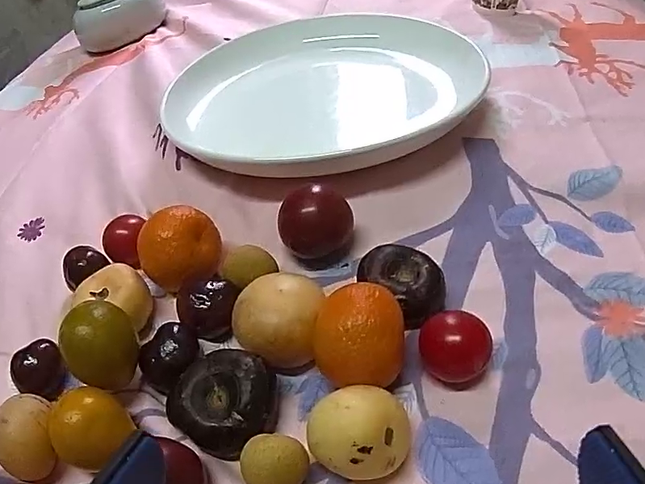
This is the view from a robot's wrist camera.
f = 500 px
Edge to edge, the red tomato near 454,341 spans 3.1 centimeters.
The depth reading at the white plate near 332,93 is 38.2 centimeters.
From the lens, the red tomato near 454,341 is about 20.5 centimeters away.
